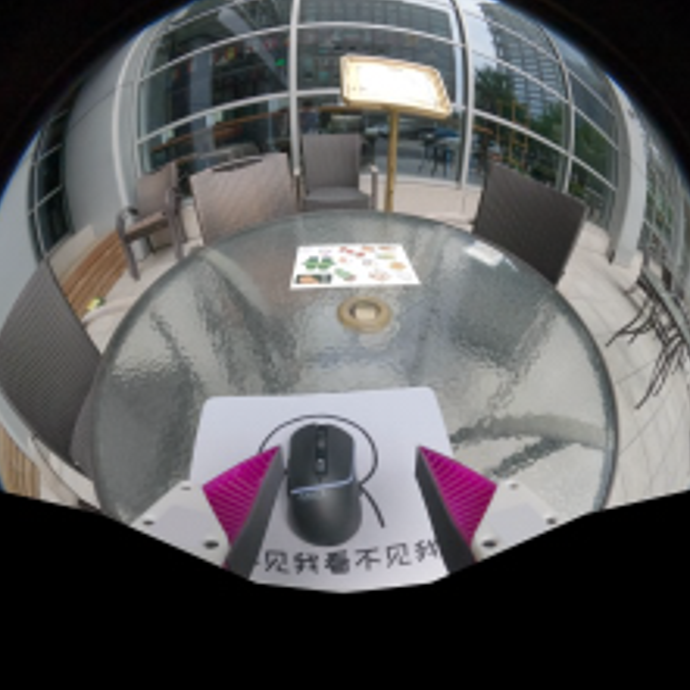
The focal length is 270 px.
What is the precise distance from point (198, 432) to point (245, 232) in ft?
1.759

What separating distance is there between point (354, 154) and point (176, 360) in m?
2.444

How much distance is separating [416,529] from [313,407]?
0.165m

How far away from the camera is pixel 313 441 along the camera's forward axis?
0.233 metres

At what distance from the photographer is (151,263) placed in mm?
2241

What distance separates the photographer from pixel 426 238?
0.581 metres

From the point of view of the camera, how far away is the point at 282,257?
20.41 inches

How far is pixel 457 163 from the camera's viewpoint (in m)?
2.420

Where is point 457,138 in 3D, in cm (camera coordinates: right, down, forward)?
(129.1, -236.4, 223.6)

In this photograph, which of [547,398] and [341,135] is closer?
[547,398]

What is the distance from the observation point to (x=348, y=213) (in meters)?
0.688

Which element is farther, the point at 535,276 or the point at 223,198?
the point at 223,198

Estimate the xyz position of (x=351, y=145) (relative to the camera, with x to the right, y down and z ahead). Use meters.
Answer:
(0.058, -1.789, 1.962)

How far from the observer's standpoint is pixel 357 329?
0.374 meters

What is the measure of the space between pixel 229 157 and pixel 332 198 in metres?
1.531

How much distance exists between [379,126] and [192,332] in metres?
3.068

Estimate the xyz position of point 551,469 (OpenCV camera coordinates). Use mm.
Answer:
(234, 142, 215)

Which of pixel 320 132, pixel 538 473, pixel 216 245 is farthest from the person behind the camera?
pixel 320 132

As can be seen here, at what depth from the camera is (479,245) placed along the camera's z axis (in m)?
0.578

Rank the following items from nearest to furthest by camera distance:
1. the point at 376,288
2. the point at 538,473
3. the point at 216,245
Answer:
the point at 538,473, the point at 376,288, the point at 216,245

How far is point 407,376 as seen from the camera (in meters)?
0.317

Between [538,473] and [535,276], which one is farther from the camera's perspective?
[535,276]

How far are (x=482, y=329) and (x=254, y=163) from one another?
4.313ft
